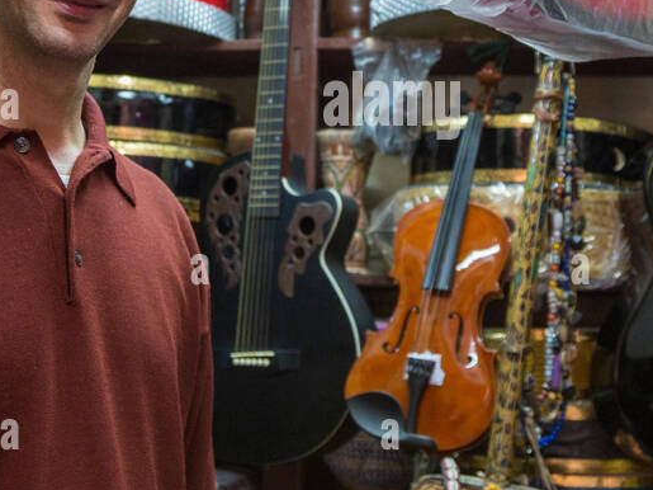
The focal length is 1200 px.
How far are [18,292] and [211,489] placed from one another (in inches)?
17.5

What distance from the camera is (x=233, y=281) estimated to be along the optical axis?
9.33 ft

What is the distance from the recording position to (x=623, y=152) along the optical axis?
281 centimetres

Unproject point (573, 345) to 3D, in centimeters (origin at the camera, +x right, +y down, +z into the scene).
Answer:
(53, 22, 256)

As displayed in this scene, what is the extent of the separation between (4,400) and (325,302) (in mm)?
1579

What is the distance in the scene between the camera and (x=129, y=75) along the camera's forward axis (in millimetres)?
3241

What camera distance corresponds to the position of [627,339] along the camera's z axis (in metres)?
2.58

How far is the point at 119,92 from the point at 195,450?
64.3 inches

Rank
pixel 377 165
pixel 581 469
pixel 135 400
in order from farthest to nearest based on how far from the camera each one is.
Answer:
pixel 377 165 > pixel 581 469 > pixel 135 400

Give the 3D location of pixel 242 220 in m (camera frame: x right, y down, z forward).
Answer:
(-0.20, -0.06, 2.87)

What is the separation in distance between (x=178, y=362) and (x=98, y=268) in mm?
176

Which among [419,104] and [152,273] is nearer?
[152,273]

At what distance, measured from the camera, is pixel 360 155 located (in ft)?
10.1

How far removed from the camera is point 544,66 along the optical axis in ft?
7.96

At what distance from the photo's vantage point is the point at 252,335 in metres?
2.74

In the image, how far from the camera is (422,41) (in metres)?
2.93

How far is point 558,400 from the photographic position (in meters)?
2.53

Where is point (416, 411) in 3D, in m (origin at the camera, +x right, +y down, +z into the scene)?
(0.19, 0.35, 2.55)

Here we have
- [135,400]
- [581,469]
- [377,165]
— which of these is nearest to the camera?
[135,400]

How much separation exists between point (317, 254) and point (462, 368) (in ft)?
1.37

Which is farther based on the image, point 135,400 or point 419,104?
point 419,104

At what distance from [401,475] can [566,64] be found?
1.09m
